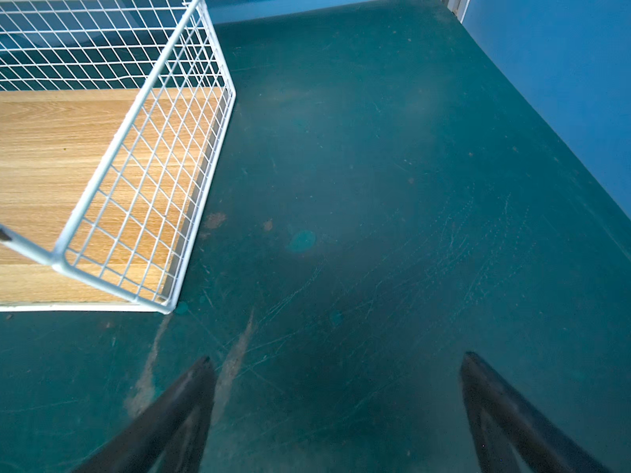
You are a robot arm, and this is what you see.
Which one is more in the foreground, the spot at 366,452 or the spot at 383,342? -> The spot at 366,452.
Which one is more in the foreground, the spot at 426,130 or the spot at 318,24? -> The spot at 426,130.
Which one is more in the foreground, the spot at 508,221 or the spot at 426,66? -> The spot at 508,221.
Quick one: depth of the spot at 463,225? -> 192 mm.
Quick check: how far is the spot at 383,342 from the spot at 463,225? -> 102 mm.
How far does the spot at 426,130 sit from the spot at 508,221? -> 102 mm.
